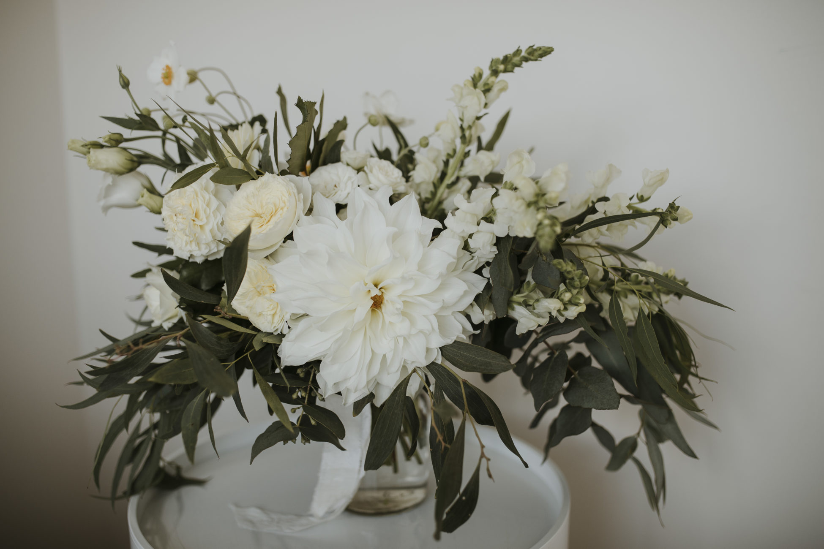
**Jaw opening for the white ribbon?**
4 cm

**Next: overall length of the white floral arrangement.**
54 cm

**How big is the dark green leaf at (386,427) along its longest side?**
9 cm

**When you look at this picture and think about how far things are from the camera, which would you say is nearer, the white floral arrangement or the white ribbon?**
the white floral arrangement

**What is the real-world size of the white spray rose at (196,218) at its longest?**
8 cm

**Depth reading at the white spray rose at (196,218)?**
49 cm

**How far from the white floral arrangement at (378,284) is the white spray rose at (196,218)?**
17 cm

